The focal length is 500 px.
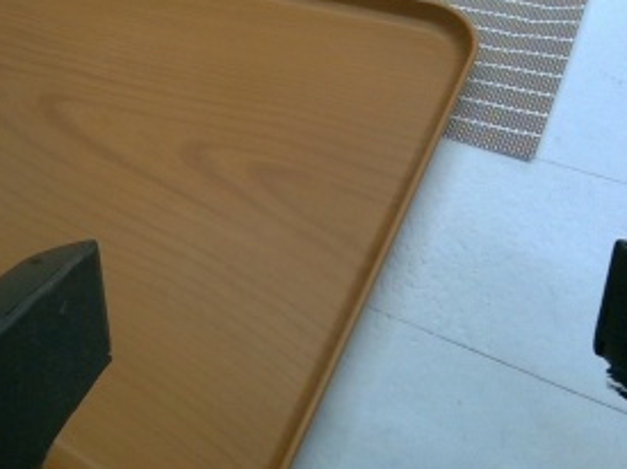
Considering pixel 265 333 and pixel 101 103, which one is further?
pixel 101 103

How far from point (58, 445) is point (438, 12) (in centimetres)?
25.6

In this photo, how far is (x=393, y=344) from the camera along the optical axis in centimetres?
18.5

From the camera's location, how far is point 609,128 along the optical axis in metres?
0.219

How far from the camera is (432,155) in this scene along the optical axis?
0.683 feet

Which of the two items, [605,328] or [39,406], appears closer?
[39,406]

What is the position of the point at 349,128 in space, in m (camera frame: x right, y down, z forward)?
(0.017, -0.050, 0.231)

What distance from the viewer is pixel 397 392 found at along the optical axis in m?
0.176

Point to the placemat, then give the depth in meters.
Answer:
(507,67), 0.243 meters

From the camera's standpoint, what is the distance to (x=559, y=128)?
22.2cm

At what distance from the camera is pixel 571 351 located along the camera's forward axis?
0.176 meters

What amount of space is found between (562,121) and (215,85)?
16.8 centimetres

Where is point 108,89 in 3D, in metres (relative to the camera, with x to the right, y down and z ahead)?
(-0.112, -0.079, 0.266)

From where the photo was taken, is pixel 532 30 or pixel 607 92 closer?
pixel 607 92

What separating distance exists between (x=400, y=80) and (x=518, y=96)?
5.6 cm

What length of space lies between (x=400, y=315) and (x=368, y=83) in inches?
4.67

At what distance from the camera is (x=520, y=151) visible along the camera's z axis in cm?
21.9

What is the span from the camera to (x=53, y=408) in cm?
7.2
